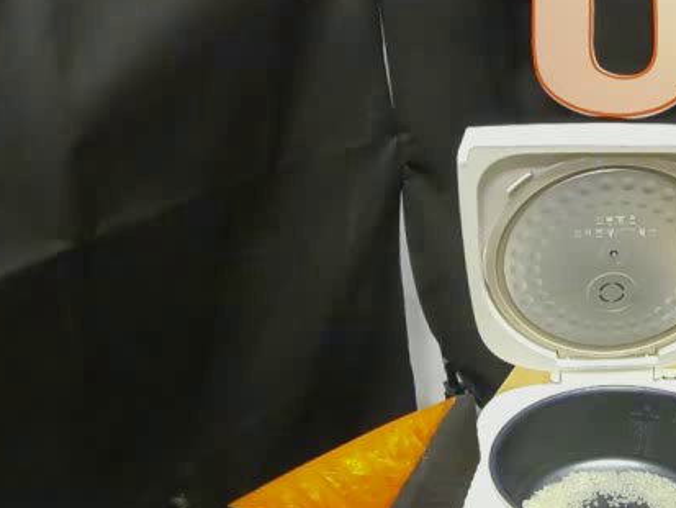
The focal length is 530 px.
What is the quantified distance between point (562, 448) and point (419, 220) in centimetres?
70.6

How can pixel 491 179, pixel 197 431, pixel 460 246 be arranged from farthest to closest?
1. pixel 460 246
2. pixel 197 431
3. pixel 491 179

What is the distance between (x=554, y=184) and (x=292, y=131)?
55.7 centimetres

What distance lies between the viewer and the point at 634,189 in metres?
0.33

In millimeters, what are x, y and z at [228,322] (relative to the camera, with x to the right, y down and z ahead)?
(-168, 112, 764)

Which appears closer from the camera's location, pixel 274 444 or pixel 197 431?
pixel 197 431

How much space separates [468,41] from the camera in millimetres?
877

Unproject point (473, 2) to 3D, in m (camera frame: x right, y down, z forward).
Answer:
(0.215, -0.524, 0.844)

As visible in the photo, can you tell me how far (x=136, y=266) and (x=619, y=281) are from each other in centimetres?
54.8

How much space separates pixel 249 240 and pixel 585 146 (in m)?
0.56

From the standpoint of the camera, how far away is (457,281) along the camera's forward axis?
108.7cm

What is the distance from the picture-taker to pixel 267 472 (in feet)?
2.67

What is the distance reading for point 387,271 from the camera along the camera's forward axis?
3.491ft

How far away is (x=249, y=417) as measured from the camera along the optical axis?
79.5 centimetres

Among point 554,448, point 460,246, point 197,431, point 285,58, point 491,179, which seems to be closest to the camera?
point 491,179

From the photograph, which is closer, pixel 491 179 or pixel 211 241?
pixel 491 179

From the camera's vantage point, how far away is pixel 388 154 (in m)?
1.04

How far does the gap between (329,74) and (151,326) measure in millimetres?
553

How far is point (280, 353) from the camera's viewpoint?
85.0cm

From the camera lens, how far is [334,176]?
0.92 meters

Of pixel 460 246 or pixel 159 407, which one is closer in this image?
pixel 159 407

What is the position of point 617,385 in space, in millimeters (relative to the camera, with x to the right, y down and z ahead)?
(233, 140, 400)

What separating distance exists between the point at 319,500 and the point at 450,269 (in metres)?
1.00
